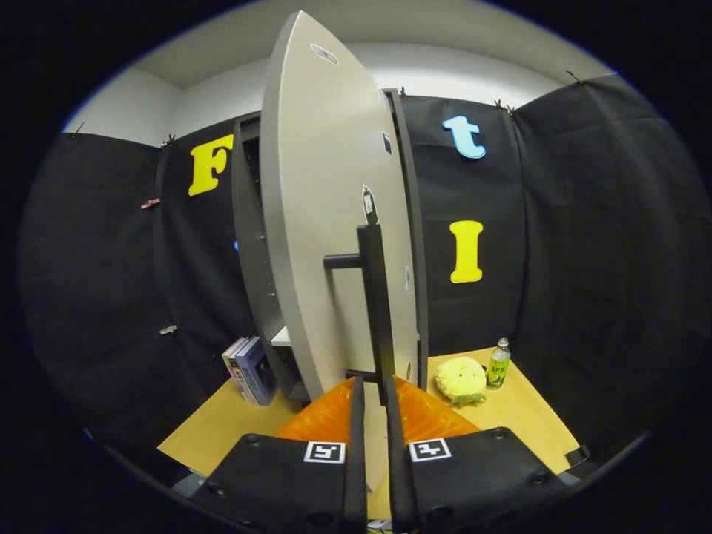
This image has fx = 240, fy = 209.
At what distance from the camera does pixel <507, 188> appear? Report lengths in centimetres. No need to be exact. 86
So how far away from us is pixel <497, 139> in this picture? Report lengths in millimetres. 825
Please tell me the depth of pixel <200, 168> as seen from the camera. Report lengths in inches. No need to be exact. 33
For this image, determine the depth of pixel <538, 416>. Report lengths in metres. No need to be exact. 0.39
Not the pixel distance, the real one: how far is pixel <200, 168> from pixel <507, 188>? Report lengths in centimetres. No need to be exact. 136
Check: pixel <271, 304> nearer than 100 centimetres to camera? yes
